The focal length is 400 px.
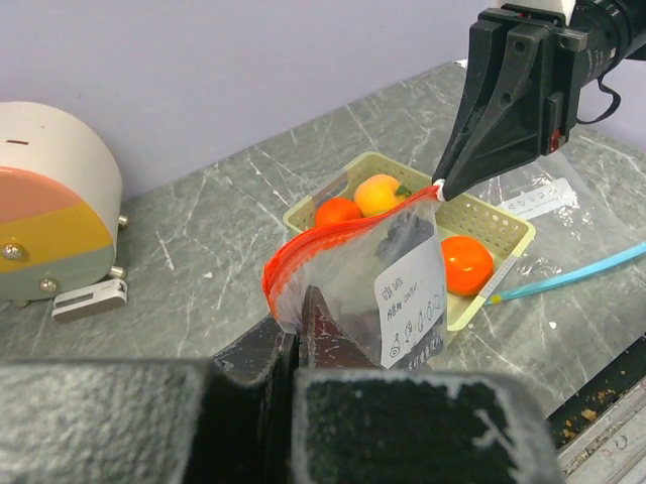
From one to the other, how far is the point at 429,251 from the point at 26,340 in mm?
616

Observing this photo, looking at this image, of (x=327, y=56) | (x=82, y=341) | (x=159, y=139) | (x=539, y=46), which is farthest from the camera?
(x=327, y=56)

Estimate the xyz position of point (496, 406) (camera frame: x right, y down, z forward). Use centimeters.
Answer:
(1.6, 1.5, 3.5)

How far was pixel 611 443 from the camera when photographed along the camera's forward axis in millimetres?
426

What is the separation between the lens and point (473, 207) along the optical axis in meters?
0.574

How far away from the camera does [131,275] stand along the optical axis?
0.644 metres

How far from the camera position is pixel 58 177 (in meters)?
0.481

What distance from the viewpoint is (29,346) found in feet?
1.887

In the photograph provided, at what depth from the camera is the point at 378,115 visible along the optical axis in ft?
2.876

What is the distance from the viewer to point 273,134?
862 millimetres

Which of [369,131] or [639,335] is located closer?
[639,335]

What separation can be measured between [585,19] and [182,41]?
581 mm

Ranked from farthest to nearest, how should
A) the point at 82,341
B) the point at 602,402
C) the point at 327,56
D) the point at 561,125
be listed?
the point at 327,56
the point at 82,341
the point at 602,402
the point at 561,125

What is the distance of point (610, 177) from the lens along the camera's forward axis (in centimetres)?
68.6

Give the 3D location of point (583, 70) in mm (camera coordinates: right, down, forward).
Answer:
(174, -116, 259)

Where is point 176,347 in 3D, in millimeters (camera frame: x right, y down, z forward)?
(-204, 144, 552)

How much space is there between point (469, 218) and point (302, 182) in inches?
12.46

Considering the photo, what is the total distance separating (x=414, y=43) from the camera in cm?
90.8

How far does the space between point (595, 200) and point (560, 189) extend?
2.14 inches

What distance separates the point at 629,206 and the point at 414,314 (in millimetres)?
614

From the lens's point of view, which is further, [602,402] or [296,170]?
[296,170]

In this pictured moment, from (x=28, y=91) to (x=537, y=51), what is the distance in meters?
0.661
